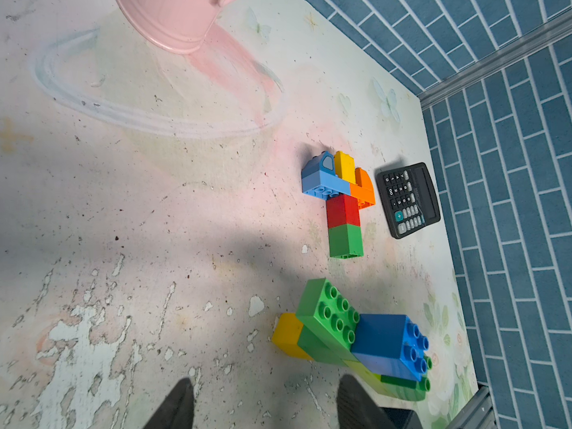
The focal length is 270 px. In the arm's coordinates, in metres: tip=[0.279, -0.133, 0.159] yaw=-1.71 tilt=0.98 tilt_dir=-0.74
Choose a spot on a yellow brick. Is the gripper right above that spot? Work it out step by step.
Yellow brick: pixel (289, 327)
Spot straight below the gripper: (140, 344)
Offset right in the image: about 0.137 m
Offset up in the image: about 0.007 m
Image right, in the arm's axes = (cos(yaw), sin(yaw)) = (cos(-1.71), sin(-1.71)) = (-0.139, -0.990)
Image up, in the arm's axes = (-sin(yaw), cos(yaw)) = (0.990, -0.139)
Move = offset right * image right + offset up * image up = 0.137 * (-0.139, -0.990) + 0.007 * (0.990, -0.139) = (-0.012, -0.137) m
New position = tip + move = (0.279, -0.133) + (-0.012, -0.137) = (0.267, -0.270) m
Distance to move = sqrt((-0.012)^2 + (-0.137)^2) = 0.138 m
Lined up (within 0.02 m)? 0.138 >= 0.02, so no
